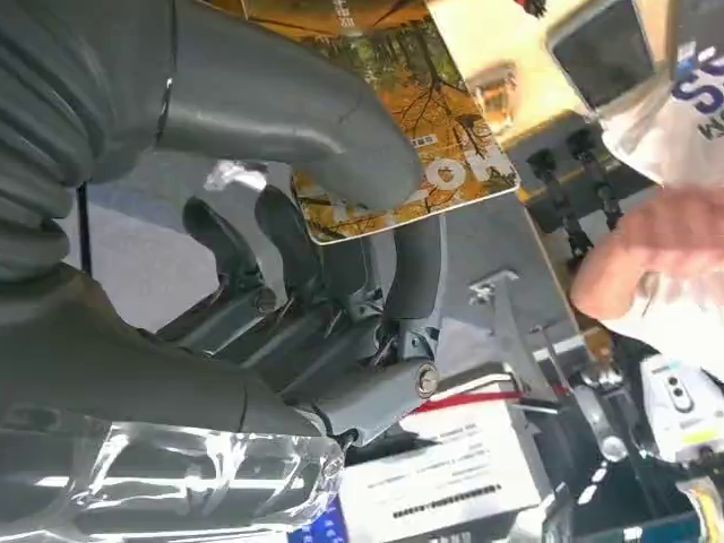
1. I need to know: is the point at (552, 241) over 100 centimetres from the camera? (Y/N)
Y
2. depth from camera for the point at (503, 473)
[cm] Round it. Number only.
548
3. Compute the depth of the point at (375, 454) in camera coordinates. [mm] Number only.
1145
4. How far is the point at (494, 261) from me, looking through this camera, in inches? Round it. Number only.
130
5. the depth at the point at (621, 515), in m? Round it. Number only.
5.23
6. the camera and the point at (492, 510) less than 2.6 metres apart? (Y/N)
N
